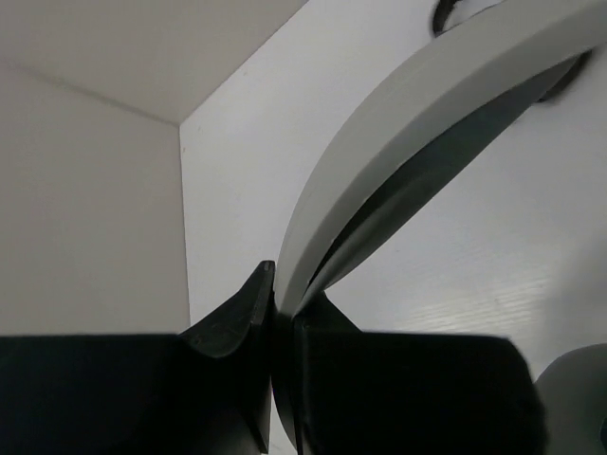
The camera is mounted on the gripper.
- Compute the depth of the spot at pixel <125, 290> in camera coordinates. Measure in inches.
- around 23.1 in
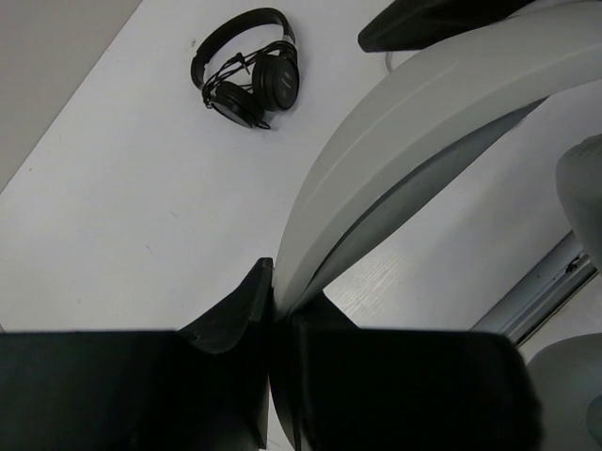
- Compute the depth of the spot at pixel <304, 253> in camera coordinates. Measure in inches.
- around 3.4 in
